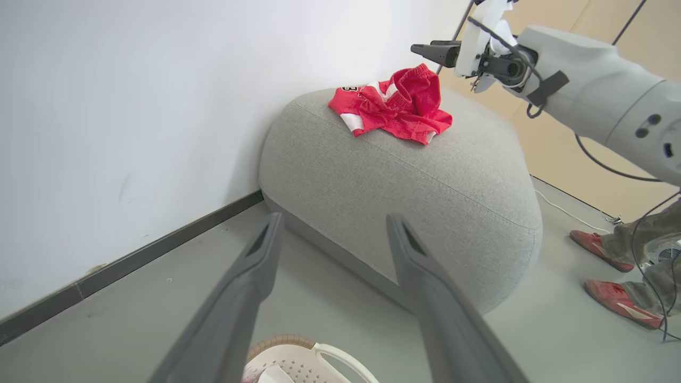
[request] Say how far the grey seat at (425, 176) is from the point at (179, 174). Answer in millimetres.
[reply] 438
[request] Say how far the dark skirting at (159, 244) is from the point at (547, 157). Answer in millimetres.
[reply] 2124
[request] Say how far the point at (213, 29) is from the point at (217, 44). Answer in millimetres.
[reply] 23
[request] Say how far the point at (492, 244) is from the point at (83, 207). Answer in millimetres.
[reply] 614
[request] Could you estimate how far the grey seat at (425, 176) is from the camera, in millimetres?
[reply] 440
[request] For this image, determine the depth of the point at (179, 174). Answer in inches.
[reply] 18.6
